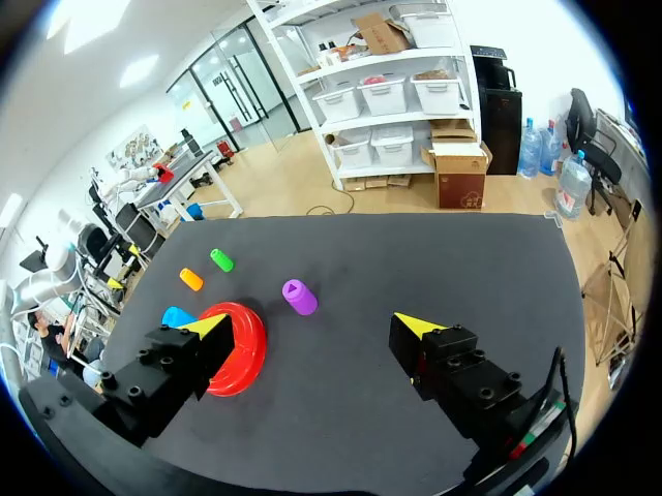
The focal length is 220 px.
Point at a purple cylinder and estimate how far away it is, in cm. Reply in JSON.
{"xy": [301, 296], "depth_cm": 29.4}
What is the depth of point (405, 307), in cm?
26.6
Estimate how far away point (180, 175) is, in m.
1.490
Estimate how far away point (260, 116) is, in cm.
370.8
